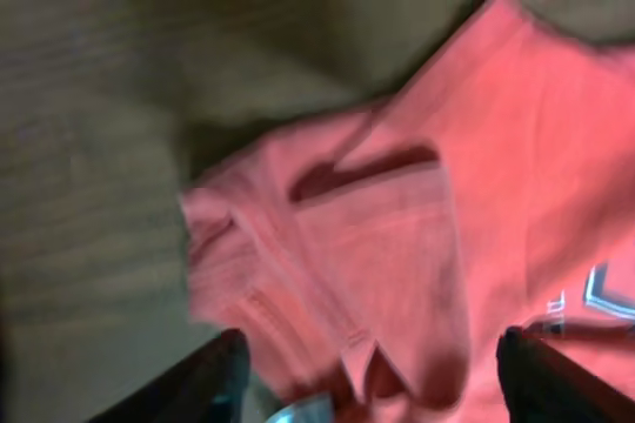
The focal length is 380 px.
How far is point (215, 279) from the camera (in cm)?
16.3
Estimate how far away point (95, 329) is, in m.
0.170
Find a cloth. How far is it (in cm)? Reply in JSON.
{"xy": [396, 229], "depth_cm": 16.9}
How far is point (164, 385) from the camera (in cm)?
6.4
